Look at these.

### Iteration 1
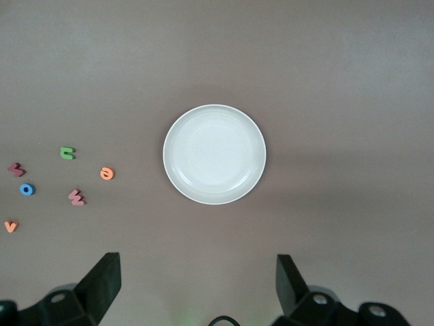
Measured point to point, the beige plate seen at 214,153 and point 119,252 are 314 millimetres apart.

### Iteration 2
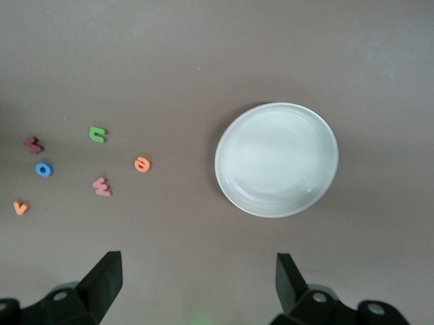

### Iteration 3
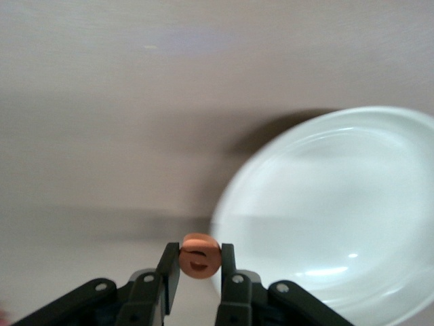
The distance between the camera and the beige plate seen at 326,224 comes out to 210 millimetres.
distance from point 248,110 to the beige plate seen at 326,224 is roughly 111 millimetres

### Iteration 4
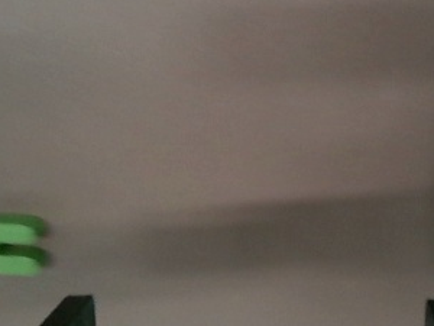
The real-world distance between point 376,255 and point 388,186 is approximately 32 millimetres.
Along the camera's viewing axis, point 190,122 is 221 millimetres out.
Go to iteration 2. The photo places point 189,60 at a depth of 395 millimetres.
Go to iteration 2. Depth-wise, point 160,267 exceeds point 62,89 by 123 millimetres.
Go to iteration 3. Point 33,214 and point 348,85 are 253 millimetres apart.
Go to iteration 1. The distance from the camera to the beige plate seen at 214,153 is 532 millimetres.
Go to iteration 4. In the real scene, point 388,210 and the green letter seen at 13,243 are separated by 156 millimetres, point to point.
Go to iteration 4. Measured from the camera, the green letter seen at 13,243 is 250 millimetres away.
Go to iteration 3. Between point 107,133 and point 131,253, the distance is 101 millimetres.
